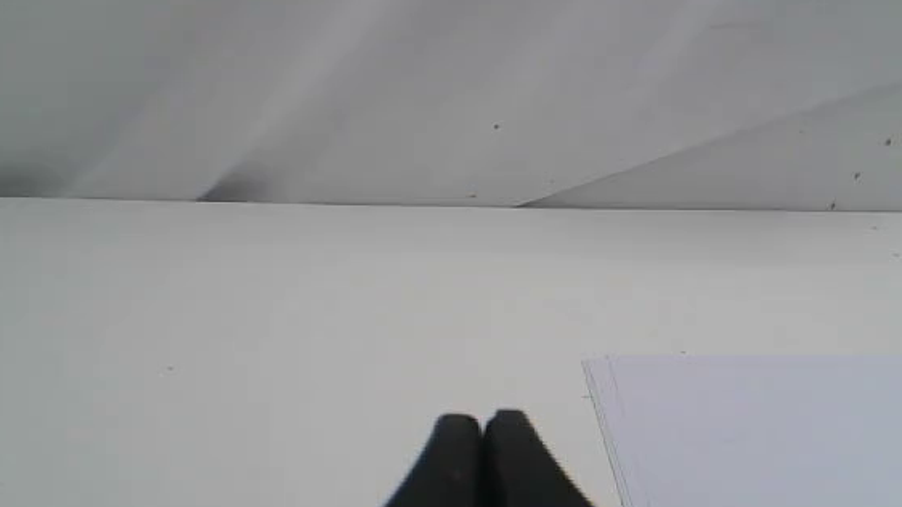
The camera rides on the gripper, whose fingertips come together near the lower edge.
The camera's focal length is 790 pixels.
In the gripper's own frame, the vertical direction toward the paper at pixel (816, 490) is down.
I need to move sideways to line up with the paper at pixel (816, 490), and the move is 17.2 cm right.
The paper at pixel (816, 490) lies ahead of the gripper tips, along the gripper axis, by 24.4 cm.
